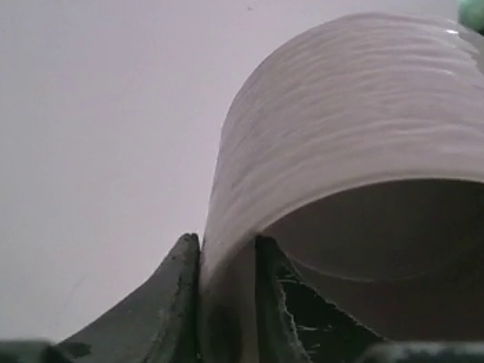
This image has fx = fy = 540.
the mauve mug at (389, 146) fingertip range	6.6 centimetres
